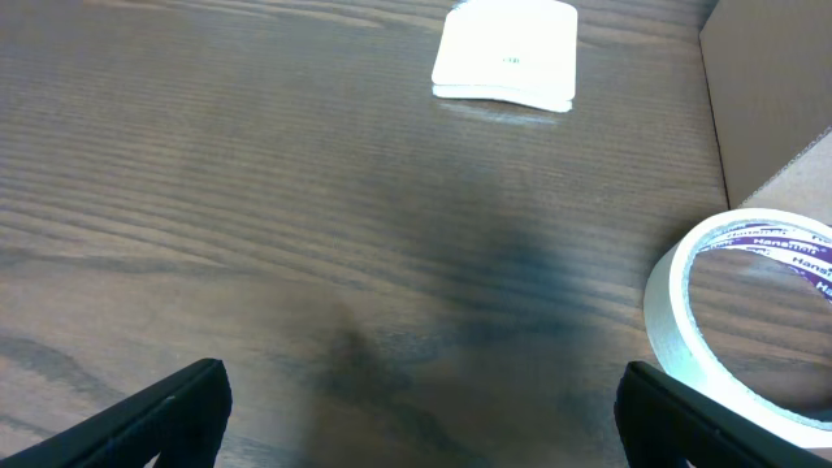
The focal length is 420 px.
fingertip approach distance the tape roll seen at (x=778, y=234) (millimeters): 90
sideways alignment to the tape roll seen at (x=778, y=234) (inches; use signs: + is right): 6.0
